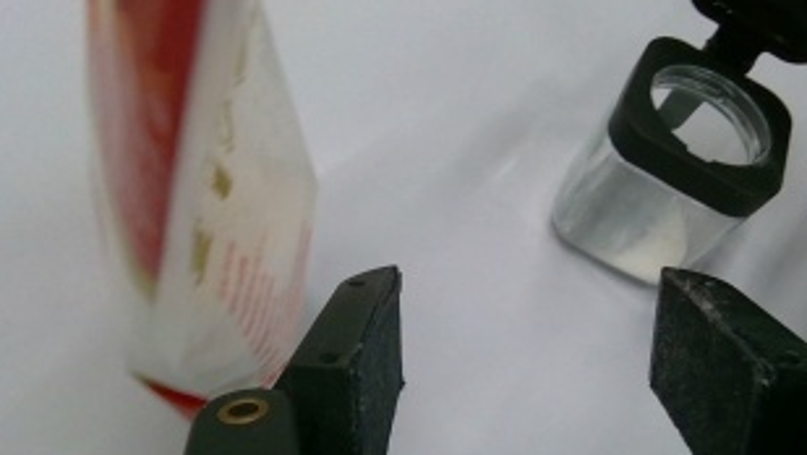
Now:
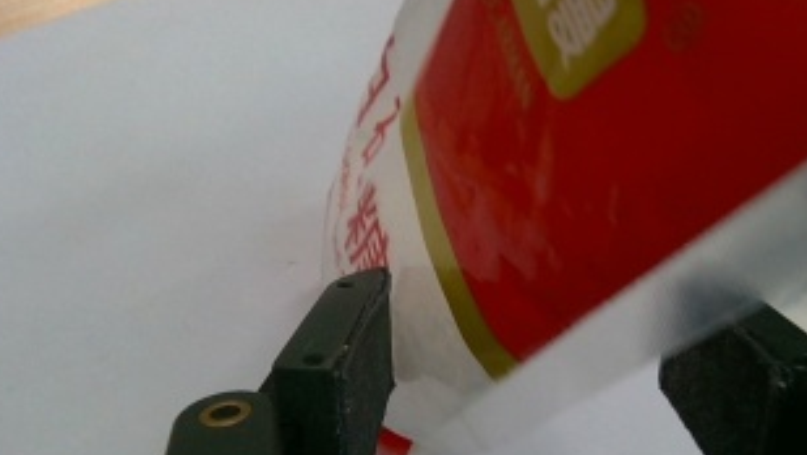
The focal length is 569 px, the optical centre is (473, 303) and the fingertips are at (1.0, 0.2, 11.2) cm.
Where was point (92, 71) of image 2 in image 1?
out of view
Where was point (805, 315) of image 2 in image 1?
[641, 255]
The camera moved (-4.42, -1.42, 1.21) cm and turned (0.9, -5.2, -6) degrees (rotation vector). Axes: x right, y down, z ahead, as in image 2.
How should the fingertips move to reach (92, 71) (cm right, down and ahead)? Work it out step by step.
In image 1: out of view, so can't triangulate
Depth by eye ≈ 24.3 cm
Right of the camera ≈ -16.4 cm
Down from the camera ≈ -10.0 cm
Offset = (right, down, depth) - fingertips = (-16.4, -10.0, 24.3) - (1.0, 0.2, 11.2) = (-17.4, -10.2, 13.1) cm
Would closing now pinch that exact spot? no
